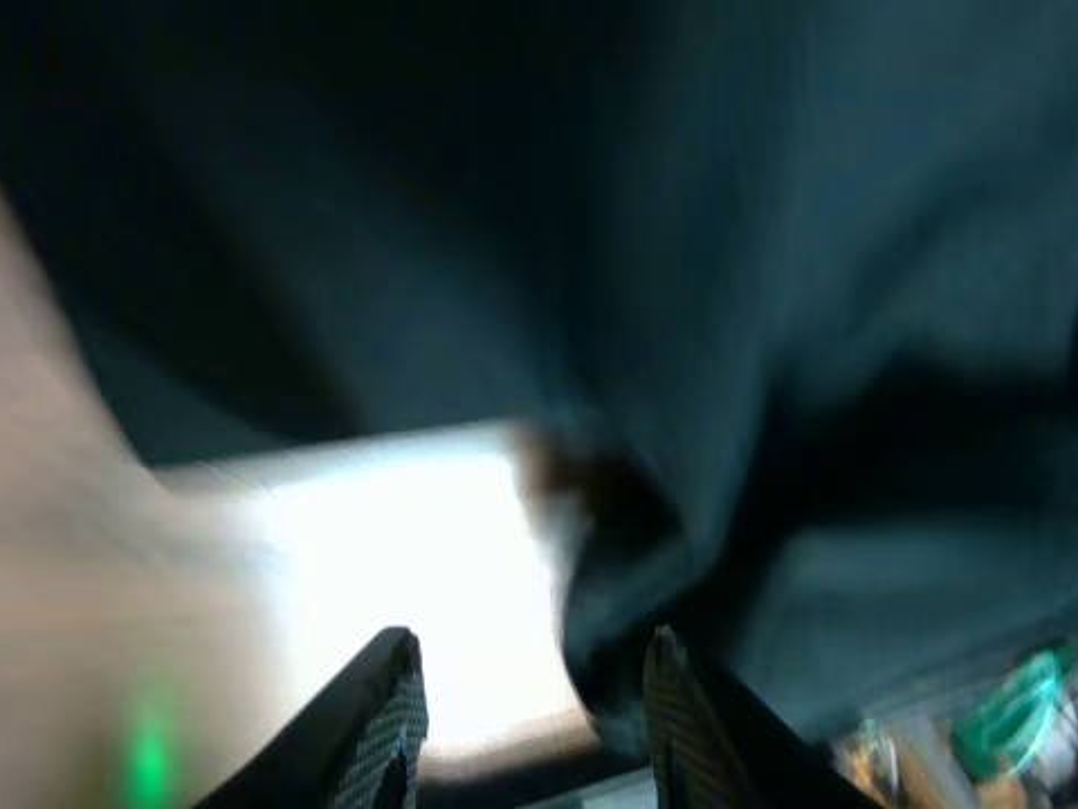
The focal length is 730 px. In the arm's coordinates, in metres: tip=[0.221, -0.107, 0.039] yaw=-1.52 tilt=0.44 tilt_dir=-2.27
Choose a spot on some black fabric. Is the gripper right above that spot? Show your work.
Black fabric: pixel (809, 246)
Going straight down, the gripper lands at: (439, 405)
Offset right in the picture ≈ 0.070 m
Offset up in the picture ≈ 0.020 m
Picture right, in the arm's axes = (cos(yaw), sin(yaw)) = (cos(-1.52), sin(-1.52)) = (0.051, -0.999)
Picture up, in the arm's axes = (-sin(yaw), cos(yaw)) = (0.999, 0.051)
Move = offset right × picture right + offset up × picture up = 0.070 × (0.051, -0.999) + 0.020 × (0.999, 0.051) = (0.024, -0.069) m
Target = tip + move = (0.221, -0.107) + (0.024, -0.069) = (0.245, -0.176) m
Length of the move = √(0.024² + (-0.069)²) = 0.073 m
Lined up (within 0.02 m)? 0.073 ≥ 0.02, so no
